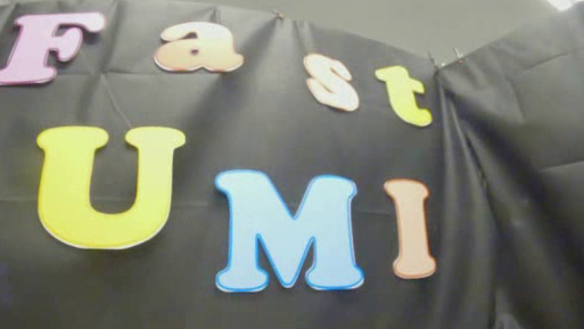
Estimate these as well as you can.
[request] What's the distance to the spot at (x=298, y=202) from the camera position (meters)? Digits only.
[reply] 0.919
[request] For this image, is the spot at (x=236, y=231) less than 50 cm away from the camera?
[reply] No.
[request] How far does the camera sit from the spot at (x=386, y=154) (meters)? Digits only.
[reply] 1.100
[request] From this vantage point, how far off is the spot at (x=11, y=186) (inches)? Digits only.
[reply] 26.3
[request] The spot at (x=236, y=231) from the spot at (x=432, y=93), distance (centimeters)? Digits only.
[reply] 101.6
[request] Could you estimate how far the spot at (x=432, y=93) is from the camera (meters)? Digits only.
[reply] 1.357
